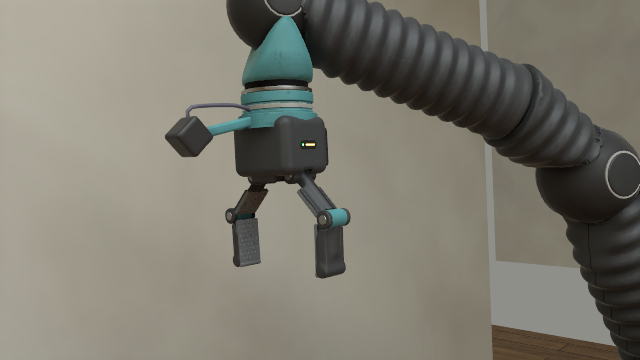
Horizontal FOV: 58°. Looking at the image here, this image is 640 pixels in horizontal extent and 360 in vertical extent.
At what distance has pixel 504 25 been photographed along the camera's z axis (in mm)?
5129

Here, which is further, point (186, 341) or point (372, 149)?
point (372, 149)

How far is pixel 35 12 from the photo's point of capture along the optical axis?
2.757 feet

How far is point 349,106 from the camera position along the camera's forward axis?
52.43 inches

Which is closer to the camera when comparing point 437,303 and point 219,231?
point 219,231

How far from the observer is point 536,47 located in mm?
4942

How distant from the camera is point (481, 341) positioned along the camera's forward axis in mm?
1753

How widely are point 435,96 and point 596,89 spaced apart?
4.634 m

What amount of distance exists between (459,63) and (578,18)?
4.743 metres

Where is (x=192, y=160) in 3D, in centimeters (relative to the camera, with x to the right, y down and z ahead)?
(-22.5, -3.4, 102.8)

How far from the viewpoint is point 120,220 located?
36.62 inches

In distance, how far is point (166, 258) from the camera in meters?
0.989

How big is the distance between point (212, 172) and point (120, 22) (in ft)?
0.974

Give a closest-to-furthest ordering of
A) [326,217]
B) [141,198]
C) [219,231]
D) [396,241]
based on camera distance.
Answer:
1. [326,217]
2. [141,198]
3. [219,231]
4. [396,241]

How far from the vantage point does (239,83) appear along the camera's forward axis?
1.105 meters

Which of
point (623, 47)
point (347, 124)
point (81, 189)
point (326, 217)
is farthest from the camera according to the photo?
point (623, 47)

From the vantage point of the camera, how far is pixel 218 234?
1.066m

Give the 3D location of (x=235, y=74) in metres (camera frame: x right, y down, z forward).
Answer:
(-0.159, -0.199, 1.098)

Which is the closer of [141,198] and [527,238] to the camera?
[141,198]

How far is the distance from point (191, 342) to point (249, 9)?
712 millimetres

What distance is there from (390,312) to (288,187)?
1.507 ft

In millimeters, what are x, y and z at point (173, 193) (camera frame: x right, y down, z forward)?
(-252, 23, 1000)

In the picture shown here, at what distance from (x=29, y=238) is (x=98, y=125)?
0.197m
